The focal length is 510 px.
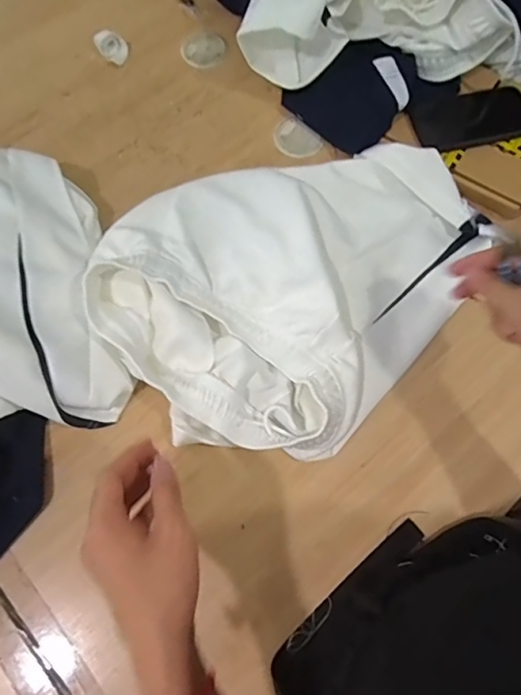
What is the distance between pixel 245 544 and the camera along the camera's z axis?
524 mm

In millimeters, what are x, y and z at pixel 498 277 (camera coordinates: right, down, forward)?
(223, -66, 474)

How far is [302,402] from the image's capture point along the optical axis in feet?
1.807

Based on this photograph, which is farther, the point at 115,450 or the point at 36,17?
the point at 36,17

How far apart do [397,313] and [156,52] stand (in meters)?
0.516

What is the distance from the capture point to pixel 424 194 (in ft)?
2.064

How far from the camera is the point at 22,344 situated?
50.0cm

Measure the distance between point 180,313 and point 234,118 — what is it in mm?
321

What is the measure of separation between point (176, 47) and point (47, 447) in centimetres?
58.6

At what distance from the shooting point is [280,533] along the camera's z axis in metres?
0.527

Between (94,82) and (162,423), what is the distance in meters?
0.499

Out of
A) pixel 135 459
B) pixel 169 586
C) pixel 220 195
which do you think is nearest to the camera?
pixel 169 586

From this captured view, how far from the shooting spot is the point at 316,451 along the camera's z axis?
1.762ft

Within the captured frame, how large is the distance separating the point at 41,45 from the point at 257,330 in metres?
0.545

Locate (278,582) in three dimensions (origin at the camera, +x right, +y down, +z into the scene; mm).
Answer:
(18, 238, 511)

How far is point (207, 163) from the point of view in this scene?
2.193 ft

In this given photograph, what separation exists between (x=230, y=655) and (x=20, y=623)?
20.8 cm

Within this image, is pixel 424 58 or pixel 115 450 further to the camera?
pixel 424 58

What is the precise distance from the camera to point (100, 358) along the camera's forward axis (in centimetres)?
53.6

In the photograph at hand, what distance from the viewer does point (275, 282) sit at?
568 millimetres

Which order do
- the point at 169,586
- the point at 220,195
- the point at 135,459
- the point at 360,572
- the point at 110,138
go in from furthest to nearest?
1. the point at 110,138
2. the point at 220,195
3. the point at 360,572
4. the point at 135,459
5. the point at 169,586

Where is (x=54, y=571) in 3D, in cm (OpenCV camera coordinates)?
(-21.0, 22.8, 51.5)

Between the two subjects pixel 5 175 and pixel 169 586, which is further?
pixel 5 175
